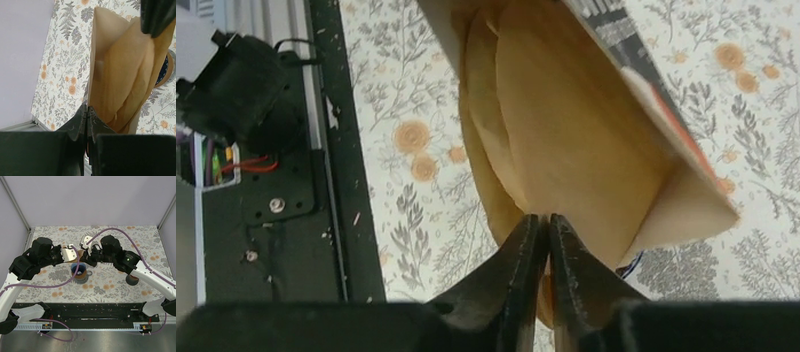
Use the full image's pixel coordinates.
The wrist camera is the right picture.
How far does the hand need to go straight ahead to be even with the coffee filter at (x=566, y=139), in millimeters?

40 millimeters

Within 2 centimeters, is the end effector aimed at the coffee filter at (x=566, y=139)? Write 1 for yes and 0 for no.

1

